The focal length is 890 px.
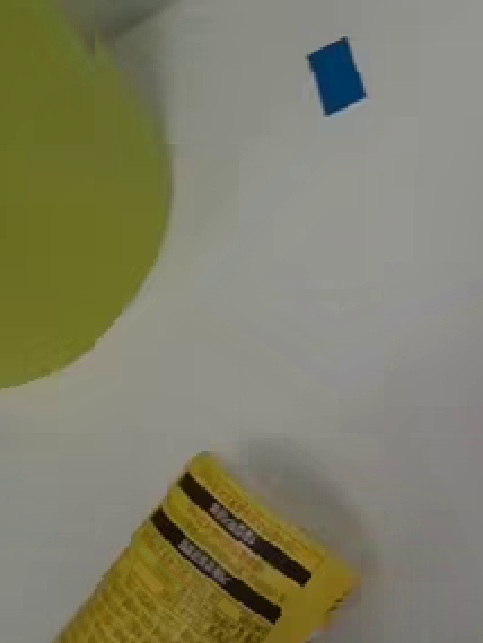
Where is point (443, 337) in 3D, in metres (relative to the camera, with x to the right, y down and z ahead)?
(0.070, 0.006, 0.304)

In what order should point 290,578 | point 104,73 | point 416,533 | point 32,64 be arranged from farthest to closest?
point 104,73, point 32,64, point 416,533, point 290,578

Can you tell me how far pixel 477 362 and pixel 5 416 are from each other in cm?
20.5

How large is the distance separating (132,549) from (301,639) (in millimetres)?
55

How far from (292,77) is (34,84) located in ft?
0.392

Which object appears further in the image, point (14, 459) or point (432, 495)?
point (14, 459)

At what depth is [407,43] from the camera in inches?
14.66

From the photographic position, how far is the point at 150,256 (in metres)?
0.383

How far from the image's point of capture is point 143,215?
0.378 meters

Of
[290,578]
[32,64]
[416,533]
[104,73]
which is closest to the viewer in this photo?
[290,578]

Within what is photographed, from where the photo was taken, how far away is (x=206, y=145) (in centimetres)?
40.2

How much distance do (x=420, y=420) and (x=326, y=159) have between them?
0.408ft

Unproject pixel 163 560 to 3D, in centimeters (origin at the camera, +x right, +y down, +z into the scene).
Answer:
(-2.2, 6.6, 24.3)

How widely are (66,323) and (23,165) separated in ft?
0.235

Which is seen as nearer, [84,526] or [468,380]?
[468,380]

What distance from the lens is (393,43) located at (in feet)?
1.233

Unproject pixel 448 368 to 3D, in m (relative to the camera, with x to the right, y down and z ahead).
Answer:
(0.070, 0.016, 0.297)

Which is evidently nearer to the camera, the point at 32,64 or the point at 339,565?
the point at 339,565

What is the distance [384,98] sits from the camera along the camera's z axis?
36.6cm

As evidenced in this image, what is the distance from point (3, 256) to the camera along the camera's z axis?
13.02 inches

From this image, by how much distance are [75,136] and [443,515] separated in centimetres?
19.0

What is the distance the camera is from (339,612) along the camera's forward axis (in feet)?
0.907

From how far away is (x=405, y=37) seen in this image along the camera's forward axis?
37.5cm
